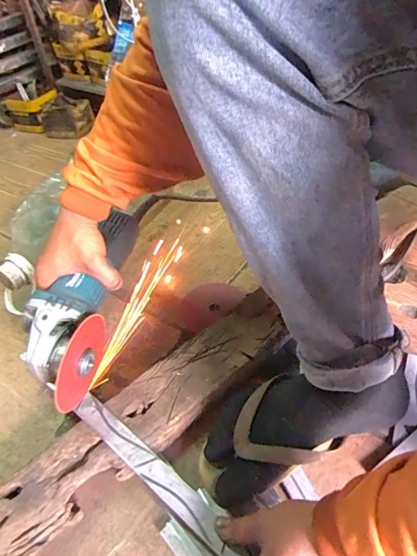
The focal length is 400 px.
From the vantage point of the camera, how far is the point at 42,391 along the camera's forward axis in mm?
521

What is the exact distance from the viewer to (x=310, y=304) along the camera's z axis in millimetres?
317

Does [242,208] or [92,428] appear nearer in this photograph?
[242,208]

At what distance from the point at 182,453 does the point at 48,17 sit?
47.58 inches

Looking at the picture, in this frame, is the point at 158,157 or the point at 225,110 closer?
the point at 225,110

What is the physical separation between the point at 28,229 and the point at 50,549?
1.273ft

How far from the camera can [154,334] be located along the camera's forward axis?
56.2 cm

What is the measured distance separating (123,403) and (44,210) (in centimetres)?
31.7

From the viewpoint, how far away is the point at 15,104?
1.117 m

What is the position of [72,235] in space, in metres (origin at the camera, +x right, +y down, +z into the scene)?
(-0.155, -0.049, 0.455)

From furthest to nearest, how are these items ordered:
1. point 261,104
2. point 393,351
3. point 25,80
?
point 25,80 > point 393,351 > point 261,104

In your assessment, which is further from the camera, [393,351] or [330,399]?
[330,399]

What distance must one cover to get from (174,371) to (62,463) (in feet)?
0.490

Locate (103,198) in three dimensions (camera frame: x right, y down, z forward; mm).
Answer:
(-117, -89, 447)

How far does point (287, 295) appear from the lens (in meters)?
0.320

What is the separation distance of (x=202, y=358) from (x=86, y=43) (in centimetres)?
92.8

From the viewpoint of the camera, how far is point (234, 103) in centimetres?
22.5

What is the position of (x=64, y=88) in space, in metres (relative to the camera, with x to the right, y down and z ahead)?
(-0.413, -0.543, 1.145)

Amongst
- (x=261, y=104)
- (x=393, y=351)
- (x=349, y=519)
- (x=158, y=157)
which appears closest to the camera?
(x=261, y=104)

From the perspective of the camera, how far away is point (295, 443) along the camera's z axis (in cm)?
38.5

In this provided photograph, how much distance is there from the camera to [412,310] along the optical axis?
1.842 ft

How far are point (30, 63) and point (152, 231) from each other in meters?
0.808

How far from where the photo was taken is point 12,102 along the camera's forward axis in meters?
1.121
